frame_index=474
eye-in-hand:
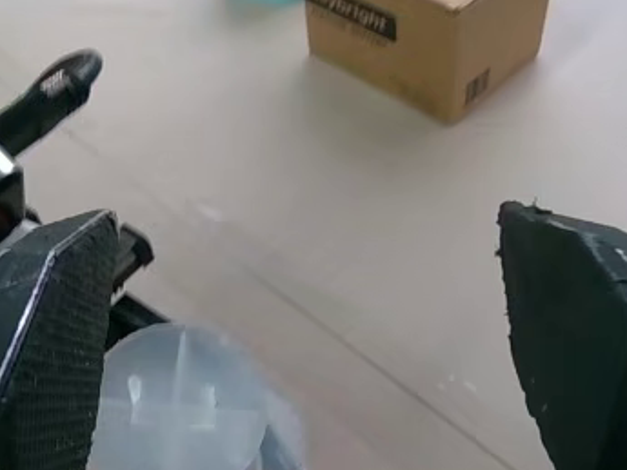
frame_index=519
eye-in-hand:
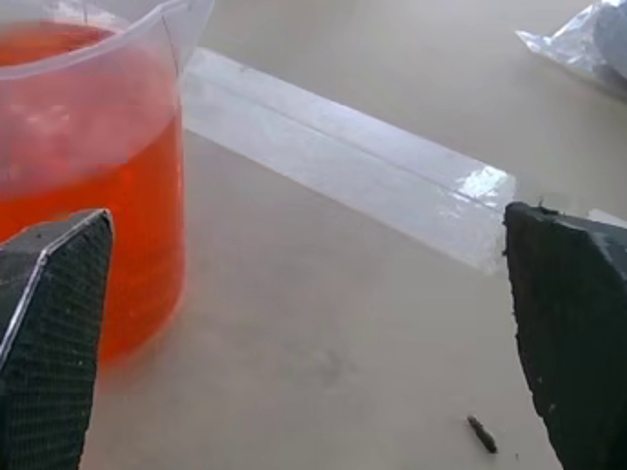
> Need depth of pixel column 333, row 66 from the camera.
I'd estimate 13.0 in.
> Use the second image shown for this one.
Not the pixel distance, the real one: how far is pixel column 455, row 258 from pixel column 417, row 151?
About 2.3 in.
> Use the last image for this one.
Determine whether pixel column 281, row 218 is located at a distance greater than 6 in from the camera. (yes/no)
Yes
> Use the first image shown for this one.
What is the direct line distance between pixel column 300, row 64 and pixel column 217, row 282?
7.6 in or so.
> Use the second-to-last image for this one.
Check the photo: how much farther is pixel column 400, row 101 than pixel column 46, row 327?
16.2 in.
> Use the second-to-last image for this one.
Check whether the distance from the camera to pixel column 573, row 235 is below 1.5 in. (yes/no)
No
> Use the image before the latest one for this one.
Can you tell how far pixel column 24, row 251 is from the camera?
Looks like 3.0 in.
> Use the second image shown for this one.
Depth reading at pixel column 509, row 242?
Estimated at 4.1 in.
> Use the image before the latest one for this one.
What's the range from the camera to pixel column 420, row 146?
Roughly 18.1 in from the viewpoint.
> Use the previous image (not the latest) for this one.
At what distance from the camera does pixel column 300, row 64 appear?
Close to 20.5 in.
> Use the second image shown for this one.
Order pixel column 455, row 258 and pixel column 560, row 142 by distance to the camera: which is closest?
Pixel column 455, row 258 is closer.
